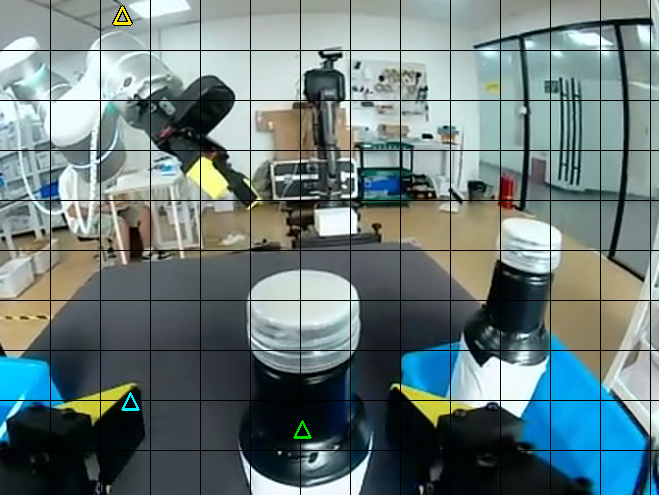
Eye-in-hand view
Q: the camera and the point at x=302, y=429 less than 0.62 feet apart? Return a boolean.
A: true
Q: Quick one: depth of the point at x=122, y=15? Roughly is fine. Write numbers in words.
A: eight feet
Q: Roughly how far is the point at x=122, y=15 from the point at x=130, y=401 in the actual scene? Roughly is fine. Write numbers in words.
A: fourteen feet
